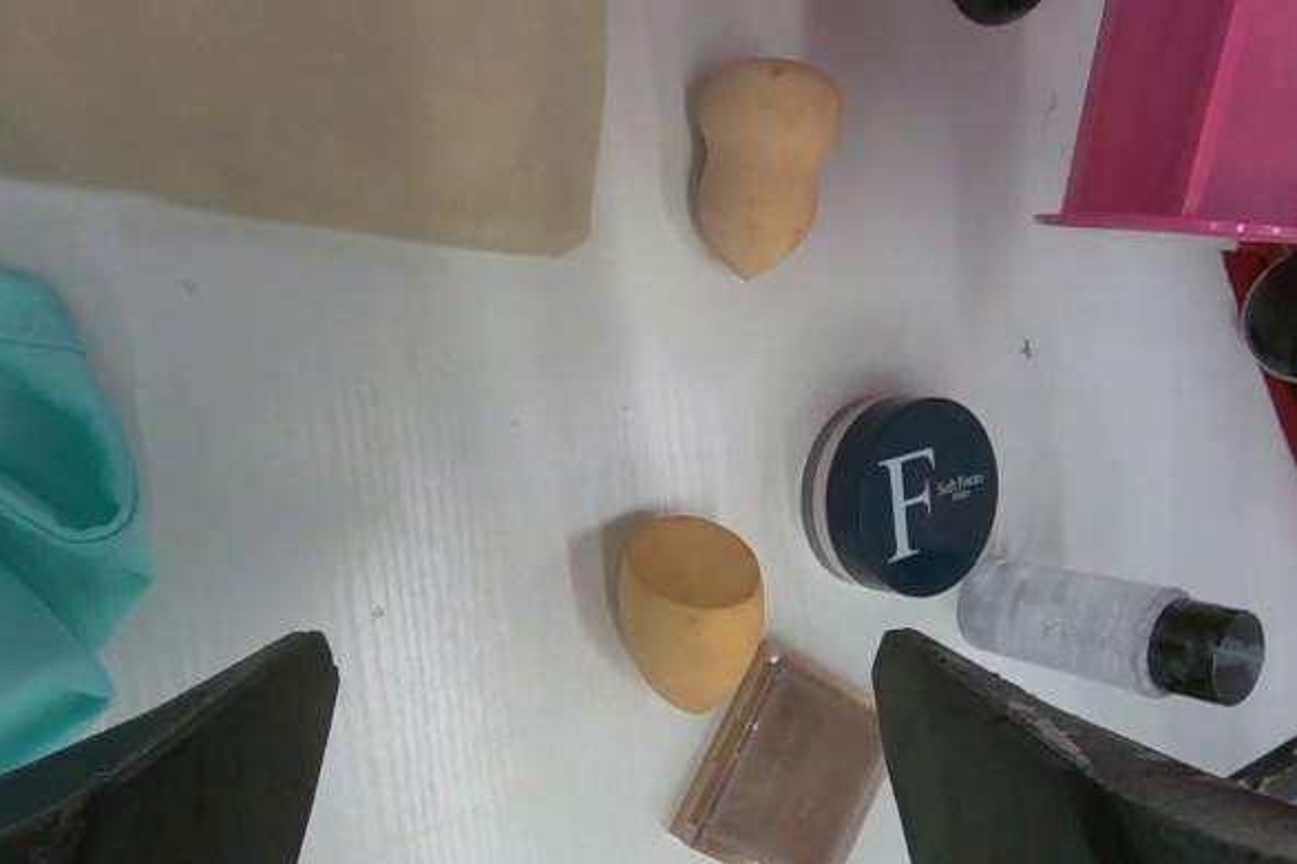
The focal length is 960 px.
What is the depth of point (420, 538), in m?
0.242
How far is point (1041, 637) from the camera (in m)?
0.322
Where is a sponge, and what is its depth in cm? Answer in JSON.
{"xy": [690, 608], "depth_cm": 24.4}
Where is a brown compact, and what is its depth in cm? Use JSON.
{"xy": [783, 770], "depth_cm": 30.3}
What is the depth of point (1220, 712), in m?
0.458
